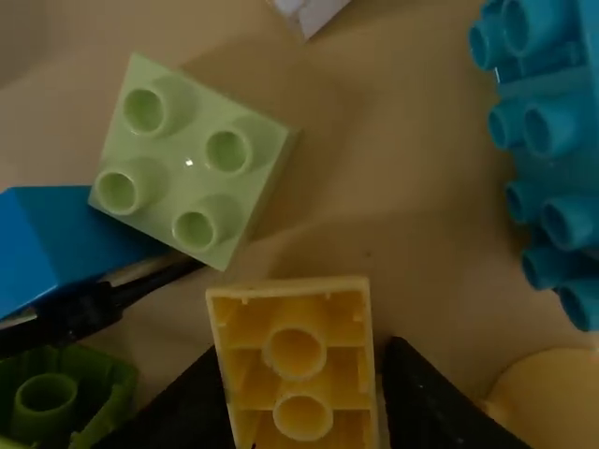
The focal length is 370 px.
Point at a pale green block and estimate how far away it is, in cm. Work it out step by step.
Location: (191, 159)
Edges: (147, 233), (217, 93)
Size in the image = sqrt((217 - 147)^2 + (233 - 93)^2) = 157 px
Actual size: about 3.1 cm
Depth = focal length * actual size / size in the image = 370 * 3.1 / 157 = 7.3 cm
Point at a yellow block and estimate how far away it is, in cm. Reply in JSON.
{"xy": [299, 360], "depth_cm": 7.8}
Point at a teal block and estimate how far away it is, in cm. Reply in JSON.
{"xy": [557, 155], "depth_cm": 5.6}
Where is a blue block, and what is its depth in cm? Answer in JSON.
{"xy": [70, 239], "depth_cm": 7.0}
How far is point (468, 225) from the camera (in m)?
0.09
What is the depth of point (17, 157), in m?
0.10
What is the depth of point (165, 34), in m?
0.08
